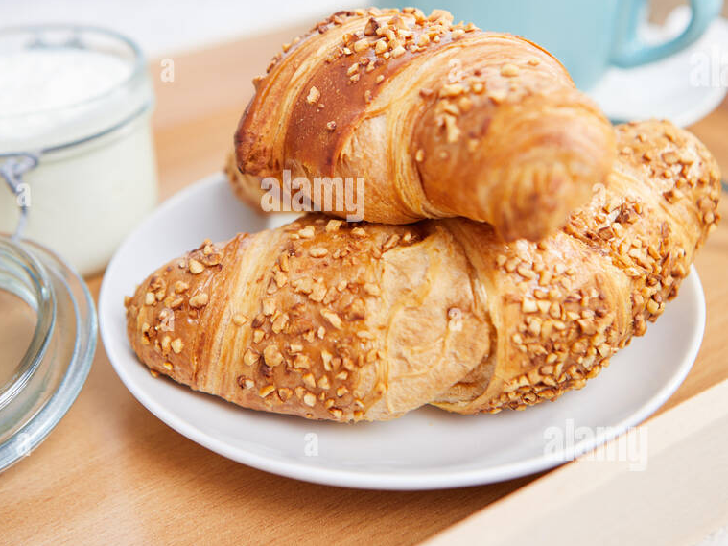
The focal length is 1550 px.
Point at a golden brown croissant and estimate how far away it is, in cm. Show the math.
Position in the image: (427, 124)
Edge pixels: (253, 97), (614, 153)
Apparent size = sqrt((614 - 253)**2 + (153 - 97)**2) = 365 px
Physical size ~ 10.1 cm
Depth = focal length * physical size / apparent size = 1550 * 10.1 / 365 = 42.9 cm
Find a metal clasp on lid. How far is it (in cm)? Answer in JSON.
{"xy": [4, 172], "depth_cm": 51.6}
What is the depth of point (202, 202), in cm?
53.3
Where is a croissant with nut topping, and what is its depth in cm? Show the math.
Position in the image: (434, 297)
Edge pixels: (142, 357), (710, 229)
Apparent size = sqrt((710 - 142)**2 + (357 - 229)**2) = 582 px
Physical size ~ 16.5 cm
Depth = focal length * physical size / apparent size = 1550 * 16.5 / 582 = 43.9 cm
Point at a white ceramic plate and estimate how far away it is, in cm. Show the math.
Position in the image: (397, 439)
Edge pixels: (105, 333), (643, 418)
Apparent size = sqrt((643 - 105)**2 + (418 - 333)**2) = 545 px
Physical size ~ 15.6 cm
Depth = focal length * physical size / apparent size = 1550 * 15.6 / 545 = 44.4 cm
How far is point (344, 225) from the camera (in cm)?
45.4
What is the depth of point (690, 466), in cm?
41.5
